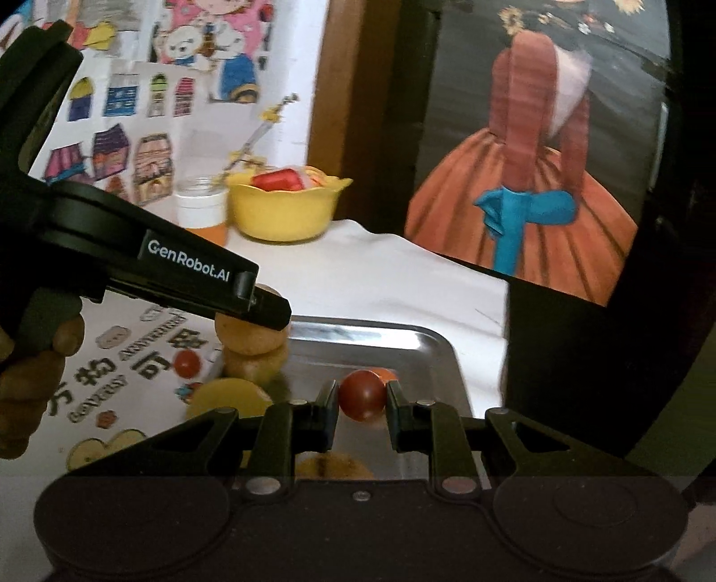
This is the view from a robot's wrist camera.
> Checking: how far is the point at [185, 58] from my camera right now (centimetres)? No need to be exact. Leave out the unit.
33
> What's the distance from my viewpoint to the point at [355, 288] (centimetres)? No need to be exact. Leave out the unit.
43
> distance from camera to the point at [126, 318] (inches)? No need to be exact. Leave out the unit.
12
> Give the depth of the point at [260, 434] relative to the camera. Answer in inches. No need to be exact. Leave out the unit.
3
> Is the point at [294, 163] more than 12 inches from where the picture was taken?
Yes
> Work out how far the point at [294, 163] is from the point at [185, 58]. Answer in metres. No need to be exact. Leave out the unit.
0.34
